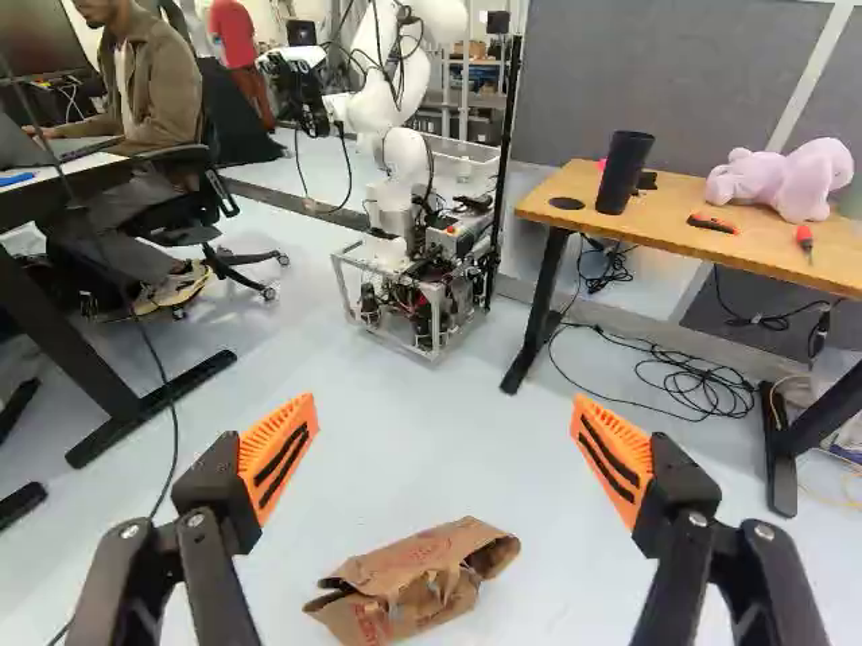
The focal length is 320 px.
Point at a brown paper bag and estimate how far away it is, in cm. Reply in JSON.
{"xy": [406, 588], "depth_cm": 59.7}
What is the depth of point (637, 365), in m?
1.360
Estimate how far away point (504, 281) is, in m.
1.682
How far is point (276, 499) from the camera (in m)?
0.138
